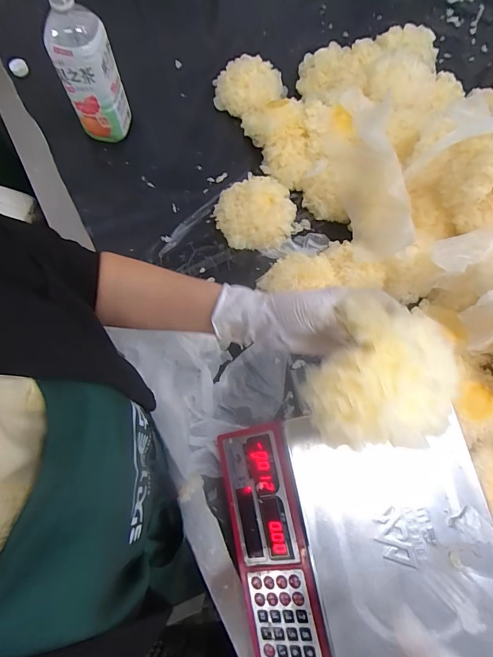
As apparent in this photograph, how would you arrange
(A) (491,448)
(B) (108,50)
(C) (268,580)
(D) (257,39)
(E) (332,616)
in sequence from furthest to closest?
(D) (257,39), (B) (108,50), (A) (491,448), (C) (268,580), (E) (332,616)

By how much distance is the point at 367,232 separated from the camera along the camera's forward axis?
0.577 m

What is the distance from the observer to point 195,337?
0.544m

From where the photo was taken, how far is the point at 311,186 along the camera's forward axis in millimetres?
648

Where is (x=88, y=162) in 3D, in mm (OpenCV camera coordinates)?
(-302, -316, 709)

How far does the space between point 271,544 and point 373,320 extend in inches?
12.79

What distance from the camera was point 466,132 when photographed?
53.1 cm

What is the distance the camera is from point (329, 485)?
442 mm

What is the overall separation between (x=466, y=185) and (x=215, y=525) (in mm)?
602

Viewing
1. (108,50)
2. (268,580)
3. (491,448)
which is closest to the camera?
(268,580)

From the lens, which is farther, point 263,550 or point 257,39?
point 257,39

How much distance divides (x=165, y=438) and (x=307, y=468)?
0.205 meters

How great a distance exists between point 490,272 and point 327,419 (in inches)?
14.59

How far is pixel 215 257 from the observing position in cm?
63.8

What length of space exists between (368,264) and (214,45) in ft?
2.455

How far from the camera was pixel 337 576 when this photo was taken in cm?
40.0

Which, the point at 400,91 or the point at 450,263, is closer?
the point at 450,263

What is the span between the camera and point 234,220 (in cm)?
62.1

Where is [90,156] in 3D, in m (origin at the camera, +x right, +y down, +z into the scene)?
(-0.300, -0.328, 0.715)

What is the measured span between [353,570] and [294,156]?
0.625 m

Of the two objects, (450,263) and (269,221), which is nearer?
(450,263)

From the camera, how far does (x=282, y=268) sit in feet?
1.933

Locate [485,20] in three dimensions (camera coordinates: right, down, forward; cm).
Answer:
(52.4, -67.5, 82.2)
